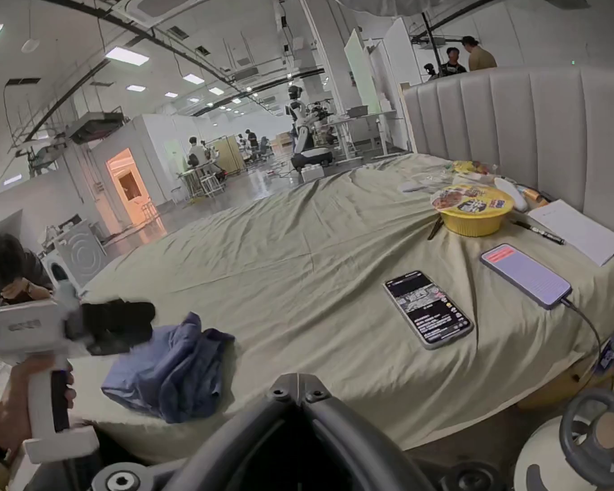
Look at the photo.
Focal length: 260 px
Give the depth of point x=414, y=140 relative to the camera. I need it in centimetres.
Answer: 118.7 cm
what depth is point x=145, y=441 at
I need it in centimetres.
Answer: 26.6 cm
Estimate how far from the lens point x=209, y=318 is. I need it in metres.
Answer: 0.460 m
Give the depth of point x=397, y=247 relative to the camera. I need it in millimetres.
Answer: 487 mm
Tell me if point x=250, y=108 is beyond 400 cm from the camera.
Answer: yes
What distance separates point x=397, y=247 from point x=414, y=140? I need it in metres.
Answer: 0.967 m
